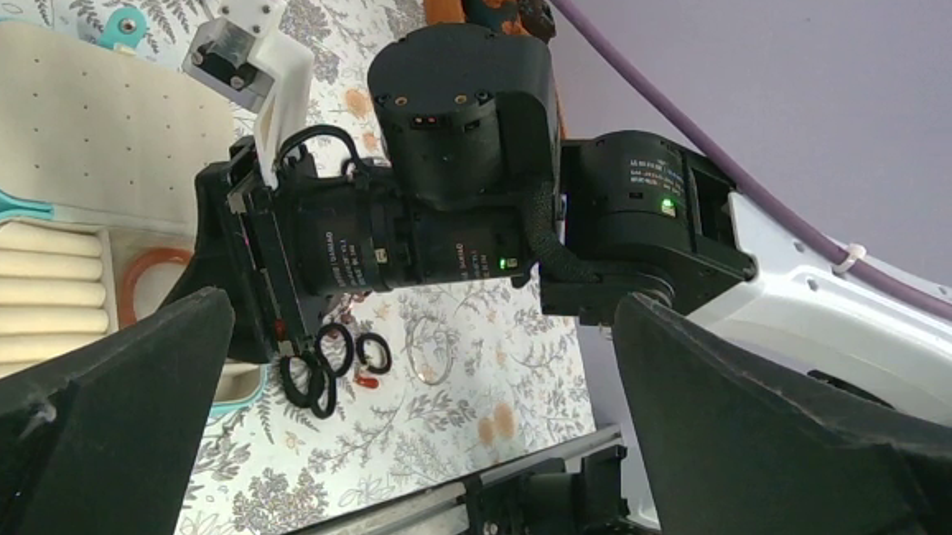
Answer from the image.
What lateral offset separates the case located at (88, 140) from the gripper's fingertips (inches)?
7.3 inches left.
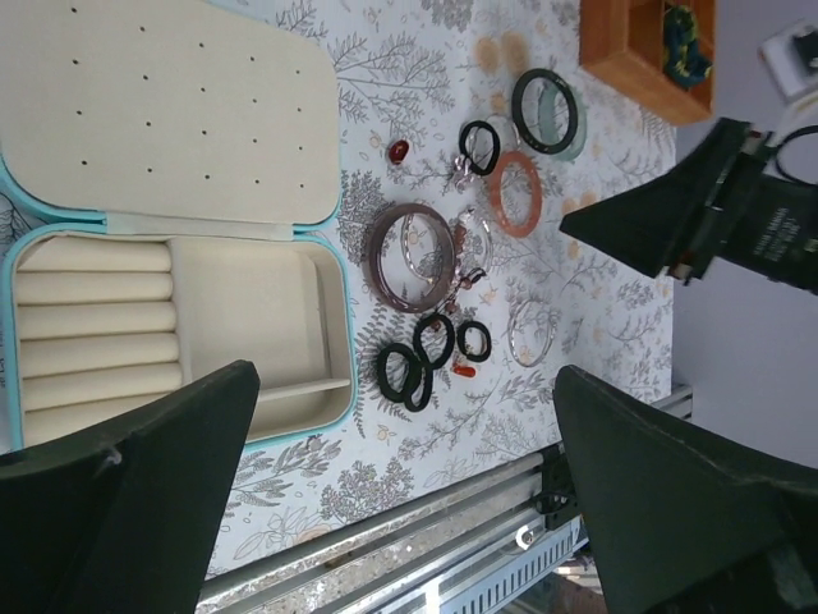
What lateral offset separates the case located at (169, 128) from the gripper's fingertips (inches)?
4.2 inches left.
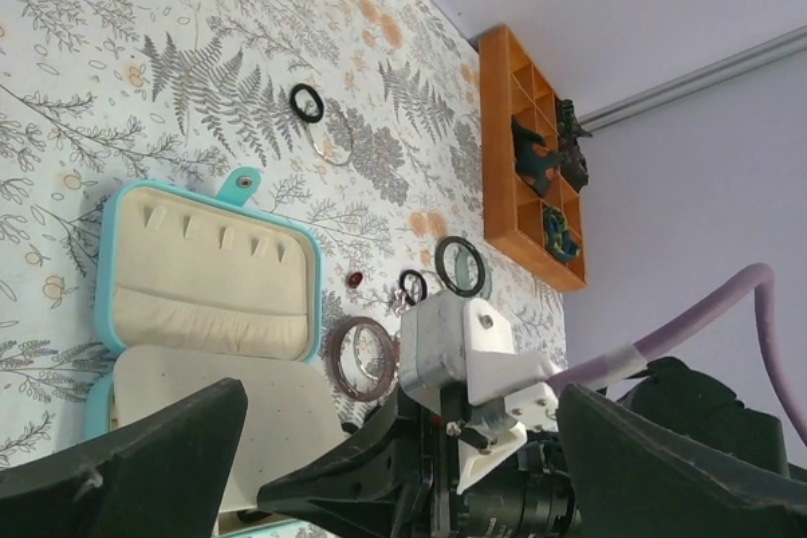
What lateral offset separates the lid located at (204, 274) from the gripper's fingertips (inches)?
5.1 inches left.
